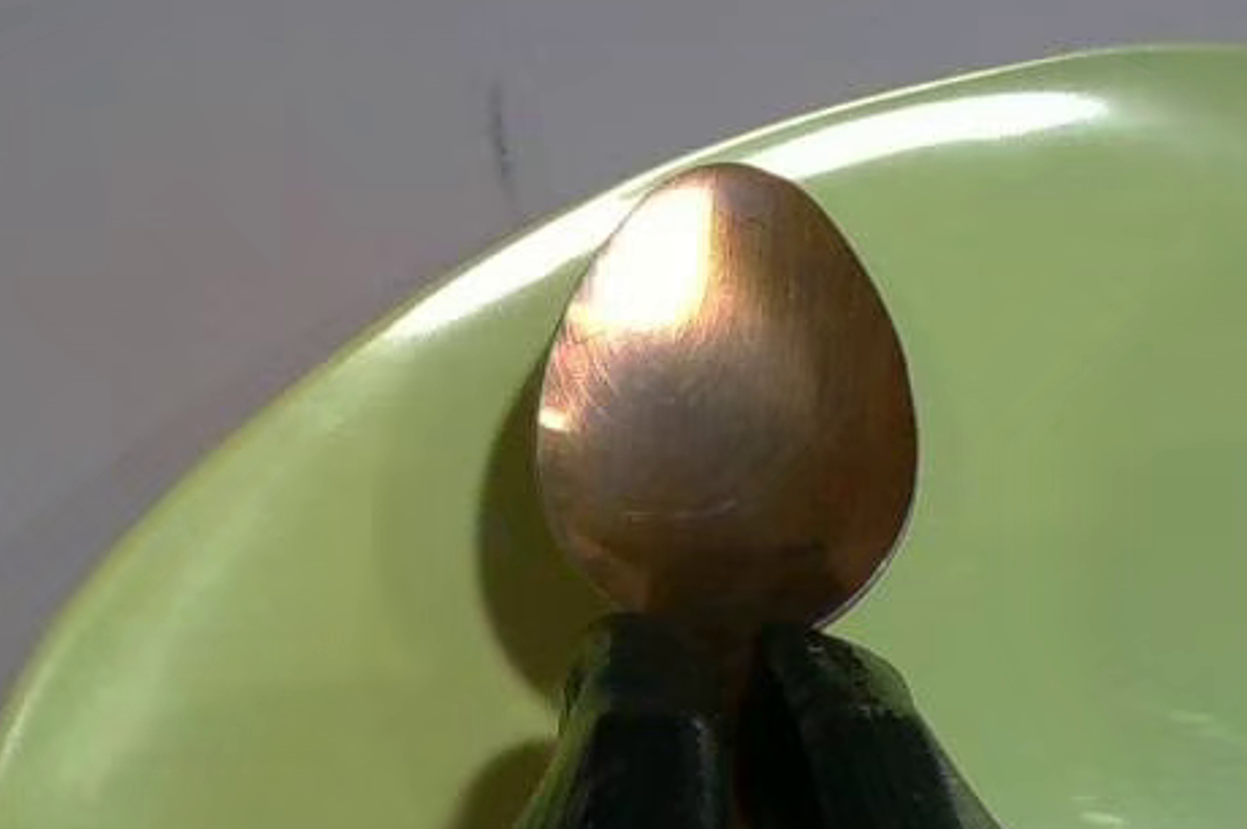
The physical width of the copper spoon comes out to 4.4 cm.
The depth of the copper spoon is 11.7 cm.
